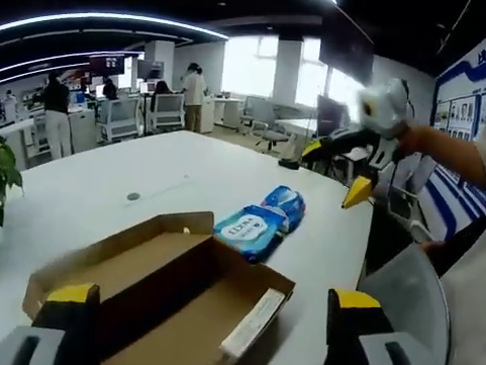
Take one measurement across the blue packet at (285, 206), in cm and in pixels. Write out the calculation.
True span ≈ 11.0 cm
Edge pixels: (274, 190), (299, 224)
Span in pixels = √((299 - 274)² + (224 - 190)²) = 42 px
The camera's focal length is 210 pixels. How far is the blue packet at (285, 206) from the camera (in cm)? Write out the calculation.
Distance from the camera = focal length × true span / span in pixels = 210 × 11.0 / 42 = 55.0 cm
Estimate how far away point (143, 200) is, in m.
0.58
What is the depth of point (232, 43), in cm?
450.4
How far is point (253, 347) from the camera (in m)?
0.25
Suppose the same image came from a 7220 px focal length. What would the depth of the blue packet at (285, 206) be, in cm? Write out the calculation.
Distance from the camera = focal length × true span / span in pixels = 7220 × 11.0 / 42 = 1891.0 cm
